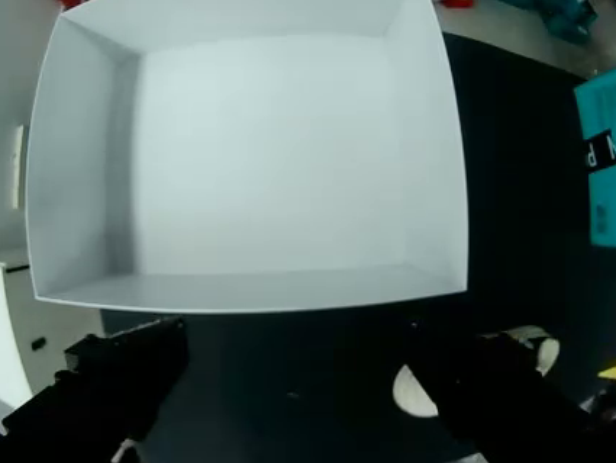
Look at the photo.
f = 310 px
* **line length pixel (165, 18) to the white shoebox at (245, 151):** 0.188 m
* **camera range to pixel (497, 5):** 1.051 m
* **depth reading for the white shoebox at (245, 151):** 0.335 m
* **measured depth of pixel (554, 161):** 0.358 m
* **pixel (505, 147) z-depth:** 0.352 m
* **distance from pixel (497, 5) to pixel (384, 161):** 1.610 m
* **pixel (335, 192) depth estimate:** 0.343 m
